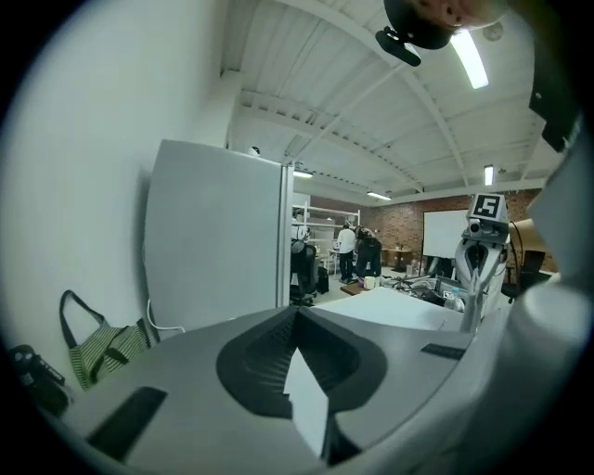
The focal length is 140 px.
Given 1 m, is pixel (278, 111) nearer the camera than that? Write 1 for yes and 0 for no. 0
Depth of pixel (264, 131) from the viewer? It's roughly 2.29 m from the lens.
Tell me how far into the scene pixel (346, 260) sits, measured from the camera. The camera is 3.38 m from pixel (346, 260).
